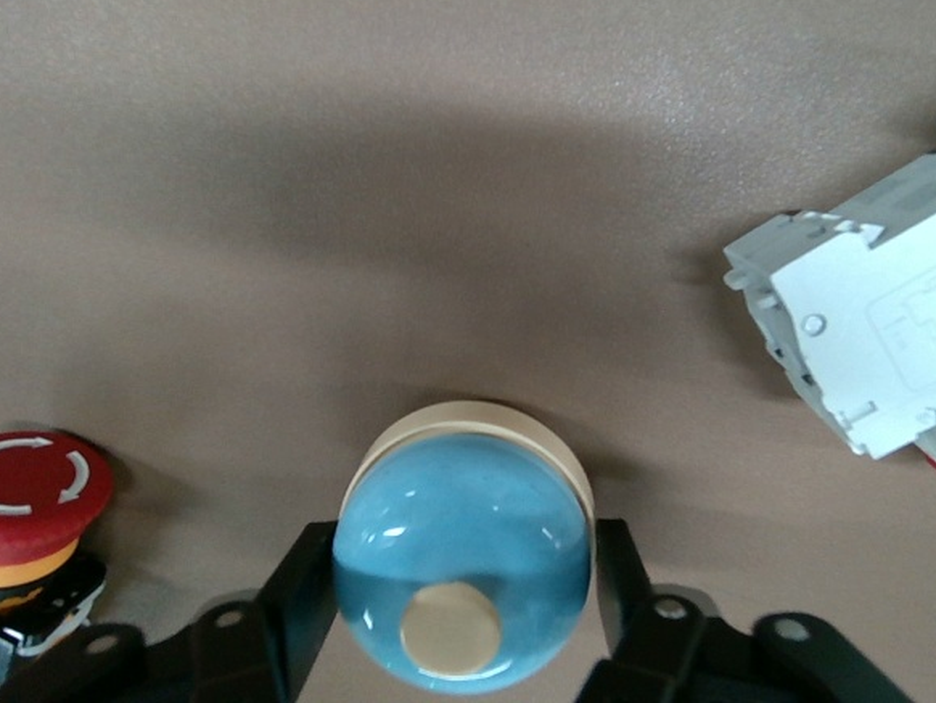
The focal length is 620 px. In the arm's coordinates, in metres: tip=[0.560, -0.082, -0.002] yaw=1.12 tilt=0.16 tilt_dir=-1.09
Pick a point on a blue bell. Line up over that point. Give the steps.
Blue bell: pixel (455, 510)
Where the gripper would land: (465, 546)
Gap right in the image ≈ 0.003 m
Gap up in the image ≈ 0.028 m
Image right, in the arm's axes = (cos(yaw), sin(yaw)) = (cos(1.12), sin(1.12)) = (0.436, 0.900)
Image up, in the arm's axes = (-sin(yaw), cos(yaw)) = (-0.900, 0.436)
Move = gap right · image right + gap up · image up = 0.003 · (0.436, 0.900) + 0.028 · (-0.900, 0.436) = (-0.024, 0.015) m
New position = tip + move = (0.560, -0.082) + (-0.024, 0.015) = (0.536, -0.067) m
Length of the move = √((-0.024)² + 0.015²) = 0.028 m
Lined up before moving (within 0.02 m)? 0.028 ≥ 0.02, so no
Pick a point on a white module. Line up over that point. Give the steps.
White module: pixel (890, 333)
Where the gripper would land: (465, 546)
Gap right in the image ≈ 0.083 m
Gap up in the image ≈ 0.067 m
Image right, in the arm's axes = (cos(yaw), sin(yaw)) = (cos(1.12), sin(1.12)) = (0.436, 0.900)
Image up, in the arm's axes = (-sin(yaw), cos(yaw)) = (-0.900, 0.436)
Move = gap right · image right + gap up · image up = 0.083 · (0.436, 0.900) + 0.067 · (-0.900, 0.436) = (-0.024, 0.104) m
New position = tip + move = (0.560, -0.082) + (-0.024, 0.104) = (0.536, 0.022) m
Length of the move = √((-0.024)² + 0.104²) = 0.107 m
Lined up before moving (within 0.02 m)? 0.107 ≥ 0.02, so no
